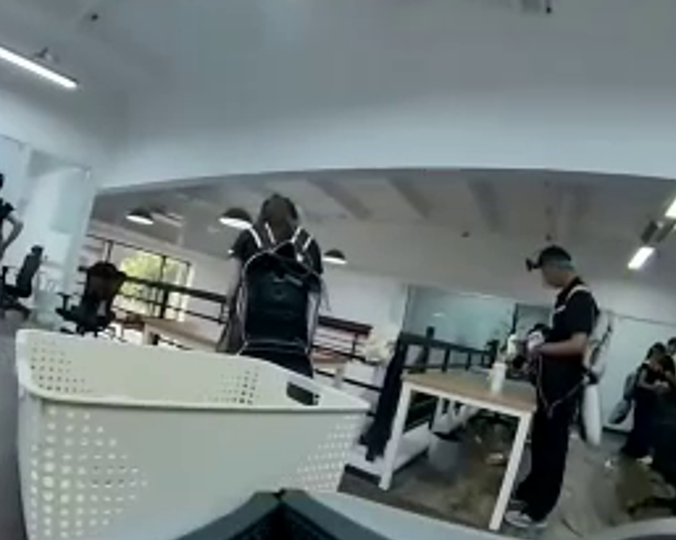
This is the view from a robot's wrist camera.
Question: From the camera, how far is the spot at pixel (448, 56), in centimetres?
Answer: 280.4 centimetres

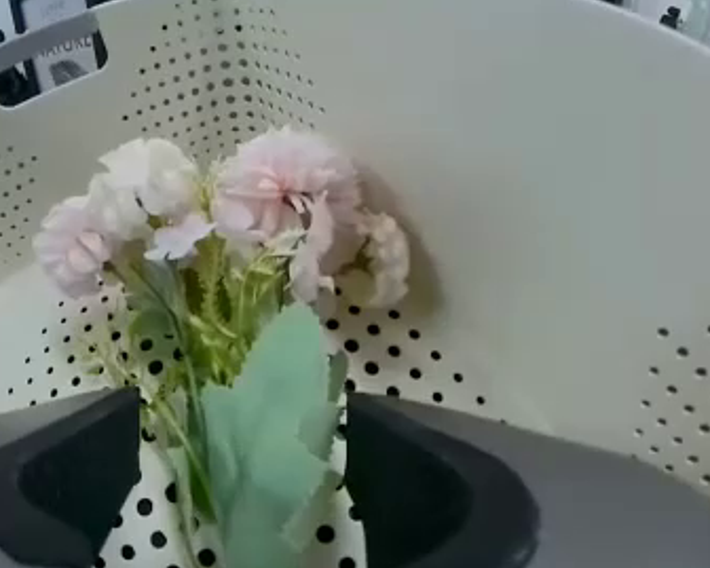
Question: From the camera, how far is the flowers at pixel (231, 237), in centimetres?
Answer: 10.4 centimetres

